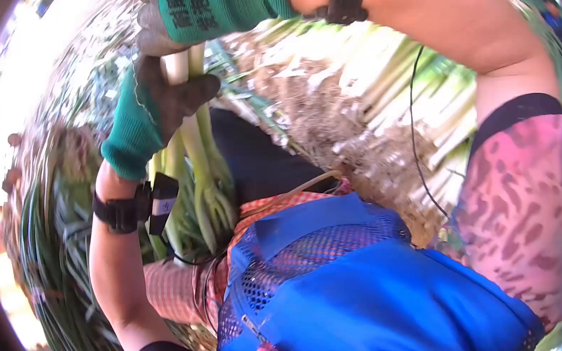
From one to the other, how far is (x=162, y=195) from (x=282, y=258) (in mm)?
146

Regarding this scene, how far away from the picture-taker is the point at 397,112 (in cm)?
58.6

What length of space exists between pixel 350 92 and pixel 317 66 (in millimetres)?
136

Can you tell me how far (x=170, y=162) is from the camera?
0.857ft

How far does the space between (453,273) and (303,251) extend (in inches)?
5.85

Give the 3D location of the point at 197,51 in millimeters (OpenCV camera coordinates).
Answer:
(-81, -114, 169)

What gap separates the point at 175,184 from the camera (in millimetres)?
219

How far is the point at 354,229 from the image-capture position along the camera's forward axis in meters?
0.238

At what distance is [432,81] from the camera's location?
0.510 meters

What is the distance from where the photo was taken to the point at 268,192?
0.446 m

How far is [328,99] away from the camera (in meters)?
0.626

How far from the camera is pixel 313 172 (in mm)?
467

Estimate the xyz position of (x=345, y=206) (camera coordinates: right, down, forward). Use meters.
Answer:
(0.089, 0.044, 0.295)

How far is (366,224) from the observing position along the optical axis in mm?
244

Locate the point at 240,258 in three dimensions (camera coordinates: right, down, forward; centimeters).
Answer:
(-6.4, 12.7, 31.7)

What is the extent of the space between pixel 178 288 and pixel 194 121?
0.395 meters
